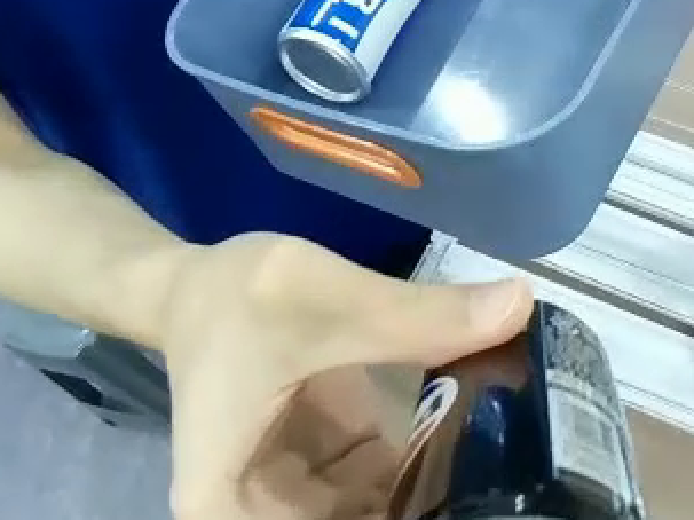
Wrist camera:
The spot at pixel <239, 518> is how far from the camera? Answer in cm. 22.8
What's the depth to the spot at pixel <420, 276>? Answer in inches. 25.5
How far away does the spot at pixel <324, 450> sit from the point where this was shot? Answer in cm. 26.2
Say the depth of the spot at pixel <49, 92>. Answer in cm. 45.5
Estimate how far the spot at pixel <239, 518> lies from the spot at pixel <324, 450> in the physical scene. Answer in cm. 4.3
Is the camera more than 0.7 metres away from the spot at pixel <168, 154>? No.
